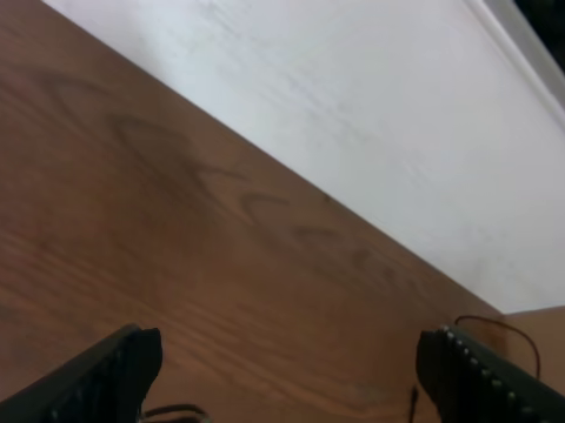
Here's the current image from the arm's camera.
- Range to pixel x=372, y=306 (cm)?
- 67.9 centimeters.
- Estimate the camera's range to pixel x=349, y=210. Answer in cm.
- 72.7 centimeters.
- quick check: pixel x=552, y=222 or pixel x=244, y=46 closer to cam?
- Pixel x=244, y=46.
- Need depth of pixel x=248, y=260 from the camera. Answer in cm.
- 54.7 centimeters.
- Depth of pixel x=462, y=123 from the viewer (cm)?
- 51.6 centimeters.
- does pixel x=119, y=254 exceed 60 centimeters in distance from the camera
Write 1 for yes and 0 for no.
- 0
